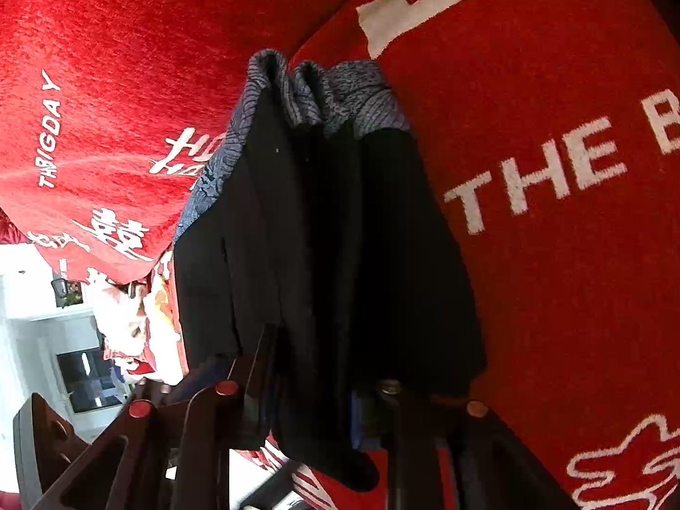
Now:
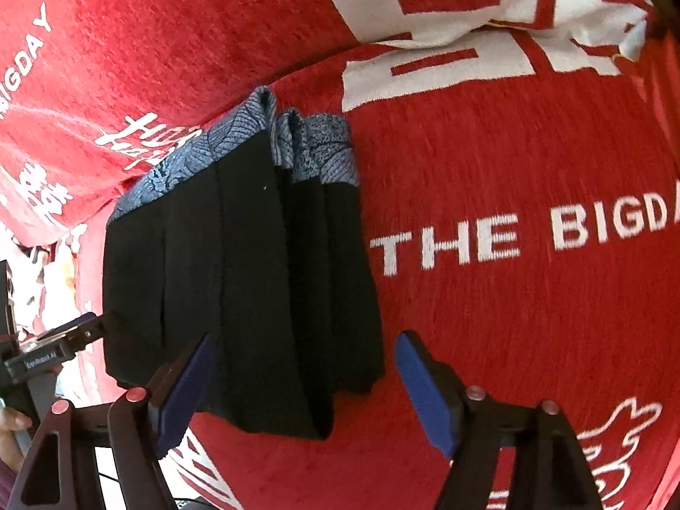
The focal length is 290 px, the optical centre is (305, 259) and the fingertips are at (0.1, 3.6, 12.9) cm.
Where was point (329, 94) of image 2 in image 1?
[353, 46]
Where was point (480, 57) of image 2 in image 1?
out of view
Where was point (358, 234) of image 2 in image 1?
[425, 187]
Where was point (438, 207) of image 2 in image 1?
[513, 132]
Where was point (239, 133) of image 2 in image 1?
[249, 103]
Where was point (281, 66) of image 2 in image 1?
[295, 36]
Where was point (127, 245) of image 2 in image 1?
[193, 262]
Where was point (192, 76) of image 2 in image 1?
[208, 78]
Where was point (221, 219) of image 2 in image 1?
[264, 206]
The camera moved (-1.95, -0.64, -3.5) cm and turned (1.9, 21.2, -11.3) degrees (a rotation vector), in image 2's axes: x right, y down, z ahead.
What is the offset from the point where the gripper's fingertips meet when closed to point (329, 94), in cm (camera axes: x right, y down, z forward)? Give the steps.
Same point in image 1: (353, 46)
Lens distortion: too large to triangulate
Depth ≈ 21.6 cm
Right of the camera ≈ 2.0 cm
Down from the camera ≈ -13.9 cm
From the fingertips = (right, down, depth) - fingertips = (2.0, -13.9, 21.6) - (0.1, 3.6, 12.9) = (1.9, -17.5, 8.7) cm
Between the fingers? no
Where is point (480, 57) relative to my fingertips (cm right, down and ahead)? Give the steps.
Same point in image 1: out of view, so can't triangulate
Depth ≈ 15.2 cm
Right of the camera ≈ 13.5 cm
Down from the camera ≈ -15.7 cm
From the fingertips = (right, down, depth) - fingertips = (13.5, -15.7, 15.2) - (0.1, 3.6, 12.9) = (13.4, -19.3, 2.3) cm
Between the fingers? no
